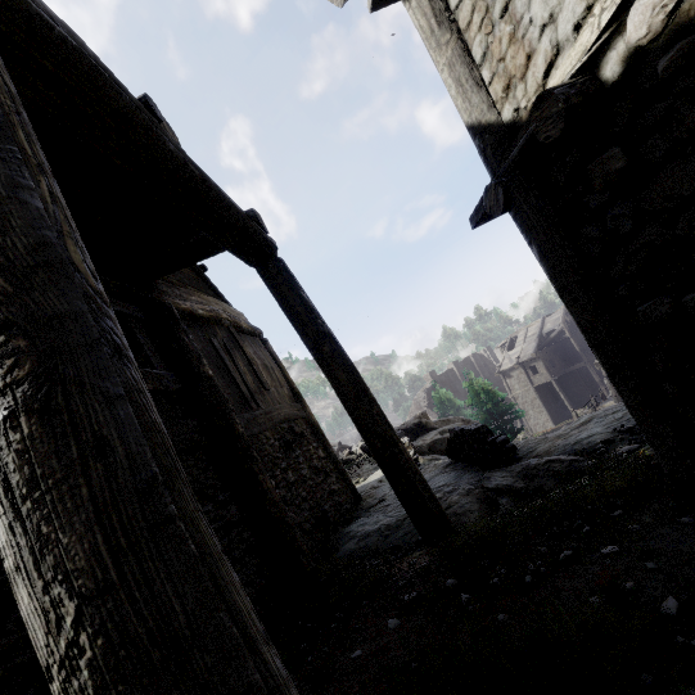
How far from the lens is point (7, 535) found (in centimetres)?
87

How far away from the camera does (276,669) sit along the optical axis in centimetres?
94

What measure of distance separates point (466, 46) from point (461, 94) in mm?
368

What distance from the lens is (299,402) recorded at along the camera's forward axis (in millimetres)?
10680

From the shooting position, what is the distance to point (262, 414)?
26.1 ft

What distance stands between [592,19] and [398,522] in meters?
6.51

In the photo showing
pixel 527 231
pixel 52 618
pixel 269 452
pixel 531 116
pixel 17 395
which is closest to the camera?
pixel 52 618

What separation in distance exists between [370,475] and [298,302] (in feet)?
34.0

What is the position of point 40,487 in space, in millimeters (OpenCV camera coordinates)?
(-673, 308, 860)

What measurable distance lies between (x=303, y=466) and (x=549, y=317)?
43484 mm

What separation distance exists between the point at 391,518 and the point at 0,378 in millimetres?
6977

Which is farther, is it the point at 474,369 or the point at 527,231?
the point at 474,369

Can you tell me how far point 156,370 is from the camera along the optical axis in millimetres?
5278

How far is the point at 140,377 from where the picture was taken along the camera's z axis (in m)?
1.19

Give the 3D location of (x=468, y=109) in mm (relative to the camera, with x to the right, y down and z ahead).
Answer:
(1111, -2196, 3922)

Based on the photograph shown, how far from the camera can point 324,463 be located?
9807 millimetres

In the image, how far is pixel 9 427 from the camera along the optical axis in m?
0.90

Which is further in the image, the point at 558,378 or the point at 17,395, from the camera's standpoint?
the point at 558,378

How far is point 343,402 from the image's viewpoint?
18.1 ft

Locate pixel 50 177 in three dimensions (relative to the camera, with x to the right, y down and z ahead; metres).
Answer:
(-1.01, -0.58, 1.36)

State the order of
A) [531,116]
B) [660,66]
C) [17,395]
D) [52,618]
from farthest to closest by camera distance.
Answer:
[531,116], [660,66], [17,395], [52,618]

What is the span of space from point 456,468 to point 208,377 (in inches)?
231

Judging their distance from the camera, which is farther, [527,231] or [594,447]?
[594,447]
